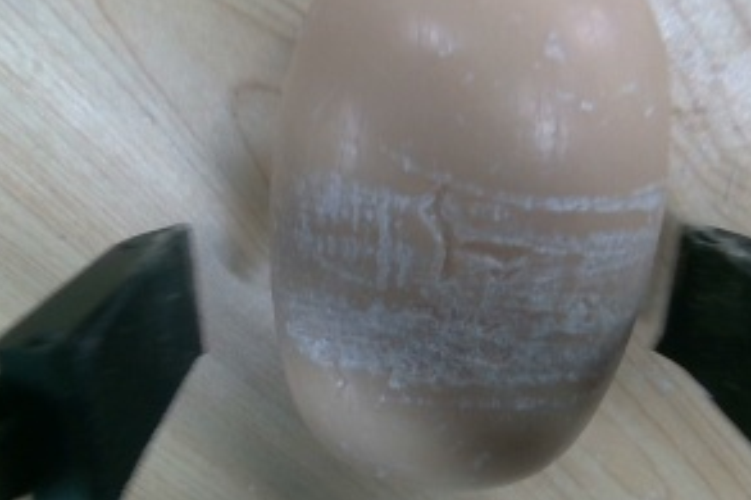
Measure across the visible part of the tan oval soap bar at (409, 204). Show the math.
True span ≈ 5.3 cm
Opposite edges: (271, 196), (660, 220)
Span in the image = √((660 - 271)² + (220 - 196)²) = 390 px
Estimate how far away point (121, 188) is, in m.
0.103
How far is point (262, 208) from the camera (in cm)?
10.3
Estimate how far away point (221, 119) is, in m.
0.097
